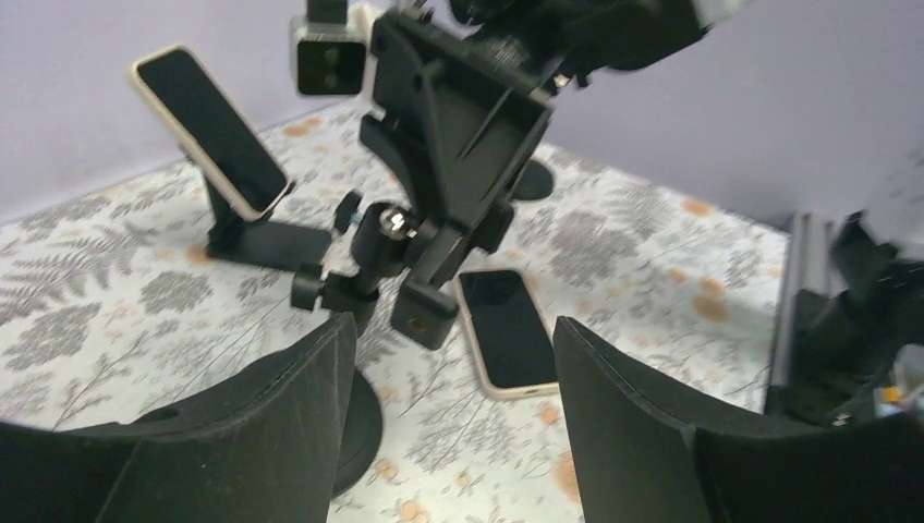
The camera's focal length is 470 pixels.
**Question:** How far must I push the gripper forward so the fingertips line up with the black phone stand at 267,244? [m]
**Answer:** 0.250 m

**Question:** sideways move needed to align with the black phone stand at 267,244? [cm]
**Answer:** 20.4 cm to the left

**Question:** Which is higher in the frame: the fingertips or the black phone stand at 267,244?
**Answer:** the black phone stand at 267,244

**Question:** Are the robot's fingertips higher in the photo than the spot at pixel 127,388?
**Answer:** yes

